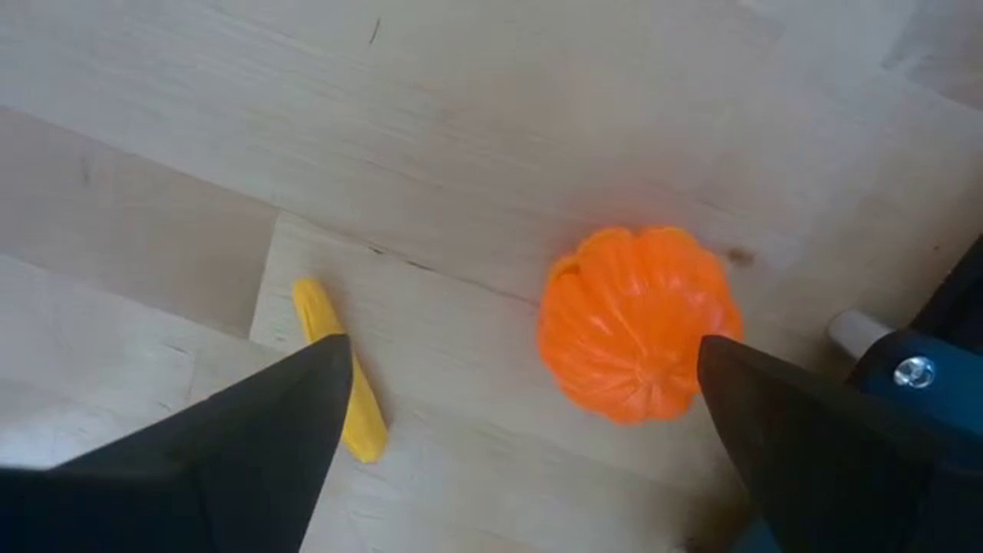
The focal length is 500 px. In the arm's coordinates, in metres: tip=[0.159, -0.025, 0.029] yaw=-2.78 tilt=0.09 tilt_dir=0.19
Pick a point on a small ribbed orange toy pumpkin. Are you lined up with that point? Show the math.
Small ribbed orange toy pumpkin: at (638, 323)
Spot straight below the gripper: (540, 327)
Error right in the picture: about 0.023 m
Error up in the picture: about 0.005 m
Picture right, in the arm's axes = (cos(yaw), sin(yaw)) = (cos(-2.78), sin(-2.78)) = (-0.935, -0.354)
Picture up, in the arm's axes = (-sin(yaw), cos(yaw)) = (0.354, -0.935)
Move = error right * picture right + error up * picture up = 0.023 * (-0.935, -0.354) + 0.005 * (0.354, -0.935) = (-0.020, -0.013) m
Target = tip + move = (0.159, -0.025) + (-0.020, -0.013) = (0.139, -0.038) m
Distance to move = sqrt((-0.020)^2 + (-0.013)^2) = 0.024 m
Lined up (within 0.02 m)? 0.024 >= 0.02, so no
